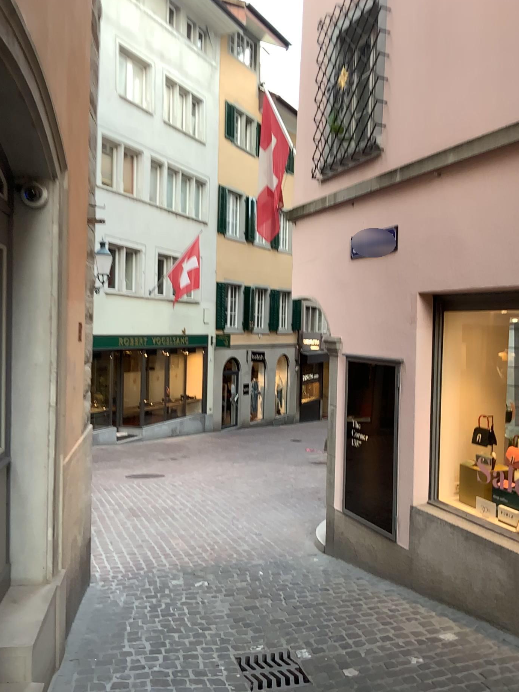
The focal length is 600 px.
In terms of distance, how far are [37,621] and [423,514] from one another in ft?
9.79

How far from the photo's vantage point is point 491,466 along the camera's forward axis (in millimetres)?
4503

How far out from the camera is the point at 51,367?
352cm

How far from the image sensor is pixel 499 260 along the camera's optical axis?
13.5 feet

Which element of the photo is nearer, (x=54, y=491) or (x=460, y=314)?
(x=54, y=491)

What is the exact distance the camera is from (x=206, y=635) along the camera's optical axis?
406cm

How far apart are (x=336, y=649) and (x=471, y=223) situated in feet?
10.0

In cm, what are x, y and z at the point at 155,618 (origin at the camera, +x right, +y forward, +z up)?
(-74, 431, -195)

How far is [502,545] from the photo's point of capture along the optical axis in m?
4.08

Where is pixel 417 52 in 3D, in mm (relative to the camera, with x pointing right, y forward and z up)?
(1296, 4927, 2403)

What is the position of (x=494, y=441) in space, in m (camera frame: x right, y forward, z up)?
(1.76, 4.50, -0.71)

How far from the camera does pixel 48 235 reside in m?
3.44

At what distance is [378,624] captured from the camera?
4.18 meters

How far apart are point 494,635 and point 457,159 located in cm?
329

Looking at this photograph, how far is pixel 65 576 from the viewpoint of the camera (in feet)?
12.0

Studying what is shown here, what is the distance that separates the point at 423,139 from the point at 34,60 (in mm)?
3134

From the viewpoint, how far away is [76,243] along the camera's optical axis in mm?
3626

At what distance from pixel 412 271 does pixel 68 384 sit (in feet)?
9.49

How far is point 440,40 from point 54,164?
315 cm
